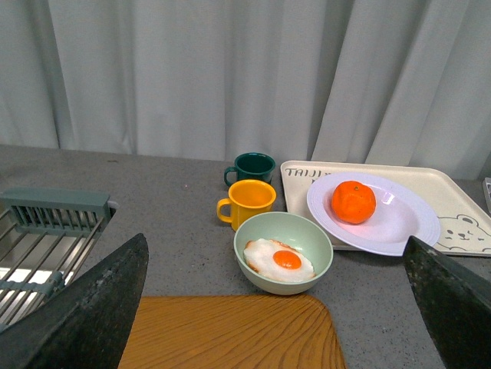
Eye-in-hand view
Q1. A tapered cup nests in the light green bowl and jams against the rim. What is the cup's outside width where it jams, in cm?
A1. 12.4 centimeters

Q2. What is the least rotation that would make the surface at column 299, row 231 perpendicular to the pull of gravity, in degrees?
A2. 66°

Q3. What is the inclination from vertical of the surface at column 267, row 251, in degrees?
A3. 84°

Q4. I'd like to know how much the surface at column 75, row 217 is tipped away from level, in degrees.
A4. 88°

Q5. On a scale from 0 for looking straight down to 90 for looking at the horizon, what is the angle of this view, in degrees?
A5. 58°

